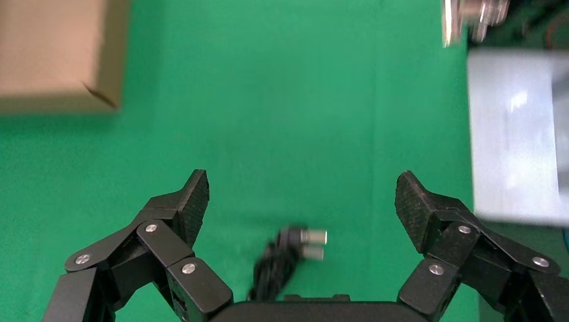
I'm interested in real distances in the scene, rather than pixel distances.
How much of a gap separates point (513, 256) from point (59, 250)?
0.378 metres

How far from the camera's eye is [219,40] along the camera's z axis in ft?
1.113

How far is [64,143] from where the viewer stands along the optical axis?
1.049 feet

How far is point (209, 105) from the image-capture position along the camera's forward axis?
32.7 cm

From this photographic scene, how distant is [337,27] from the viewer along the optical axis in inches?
13.57

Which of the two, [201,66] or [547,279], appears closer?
[547,279]

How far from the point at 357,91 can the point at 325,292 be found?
220 mm

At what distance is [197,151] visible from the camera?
319mm

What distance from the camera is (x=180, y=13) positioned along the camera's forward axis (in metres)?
0.344

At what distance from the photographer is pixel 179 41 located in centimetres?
33.8

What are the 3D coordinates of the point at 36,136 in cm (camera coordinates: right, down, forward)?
(-27.4, -2.7, 32.1)

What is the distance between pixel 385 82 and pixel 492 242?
26.4cm

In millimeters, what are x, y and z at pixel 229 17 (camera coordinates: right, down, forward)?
(-65, -169, 345)

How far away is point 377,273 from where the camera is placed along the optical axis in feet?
0.989

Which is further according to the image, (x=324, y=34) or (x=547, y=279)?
(x=324, y=34)

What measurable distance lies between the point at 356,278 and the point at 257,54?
0.881ft

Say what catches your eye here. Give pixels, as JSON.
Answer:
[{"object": "power cord", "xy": [291, 252]}]
